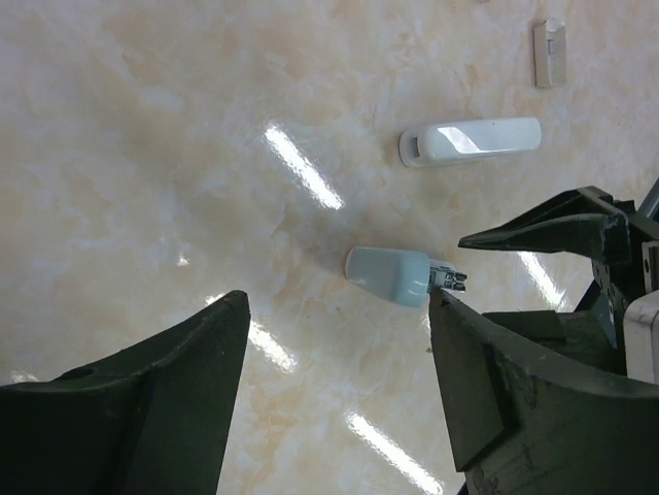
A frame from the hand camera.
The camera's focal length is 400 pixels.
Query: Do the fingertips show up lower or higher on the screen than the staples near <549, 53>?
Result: lower
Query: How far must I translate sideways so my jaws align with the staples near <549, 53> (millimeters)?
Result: right: 199 mm
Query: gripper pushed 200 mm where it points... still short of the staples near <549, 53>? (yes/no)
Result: yes
